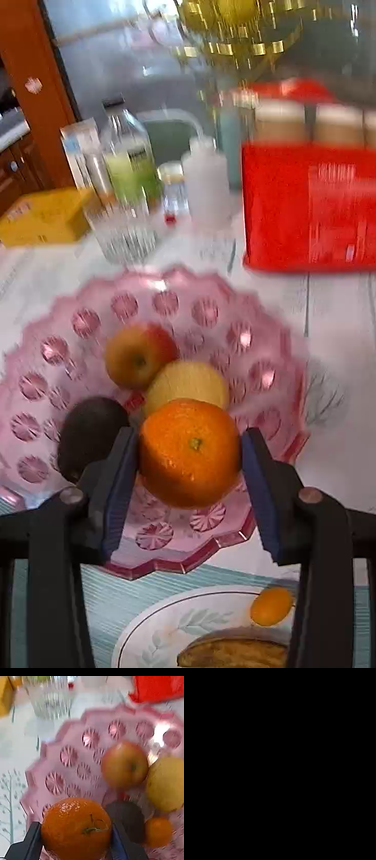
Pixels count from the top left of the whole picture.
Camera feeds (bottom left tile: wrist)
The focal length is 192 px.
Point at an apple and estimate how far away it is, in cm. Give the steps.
Pixel: (124, 764)
Endpoints: (113, 745), (136, 787)
Size in pixels = sqrt((136 - 113)^2 + (787 - 745)^2) = 48 px
Real size: about 6.0 cm
Distance = focal length * real size / size in pixels = 192 * 6.0 / 48 = 24.0 cm
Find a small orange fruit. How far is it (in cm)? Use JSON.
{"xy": [158, 831], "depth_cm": 20.0}
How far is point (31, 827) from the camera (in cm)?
10.9
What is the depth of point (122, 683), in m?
0.399
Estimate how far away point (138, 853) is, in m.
0.085
